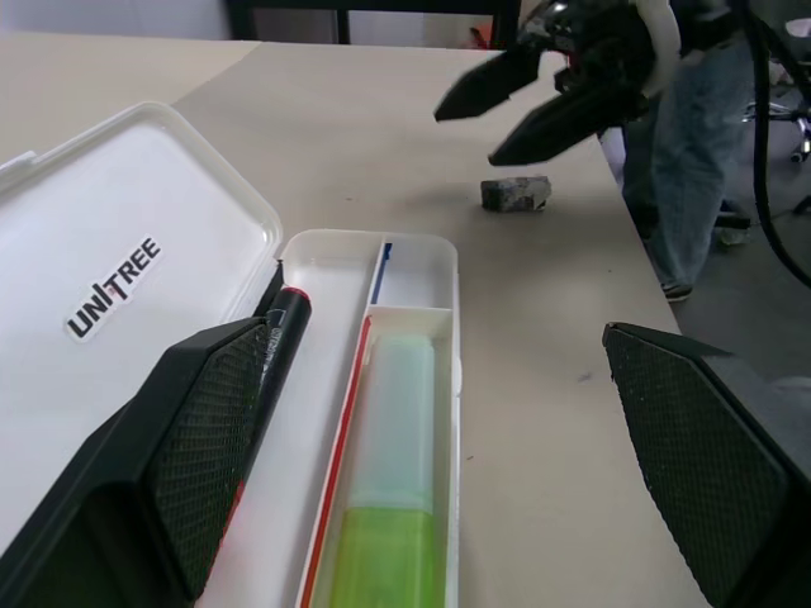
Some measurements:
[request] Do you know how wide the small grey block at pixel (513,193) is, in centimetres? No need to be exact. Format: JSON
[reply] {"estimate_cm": 2}
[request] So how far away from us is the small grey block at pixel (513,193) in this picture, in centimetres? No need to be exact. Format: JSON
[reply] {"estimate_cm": 29}
